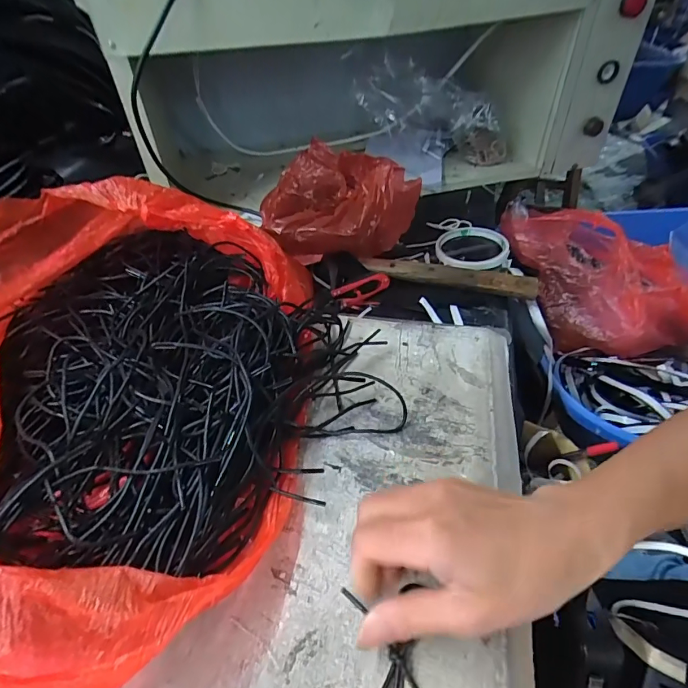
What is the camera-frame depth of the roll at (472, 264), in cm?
53.7
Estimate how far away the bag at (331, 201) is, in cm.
53.9
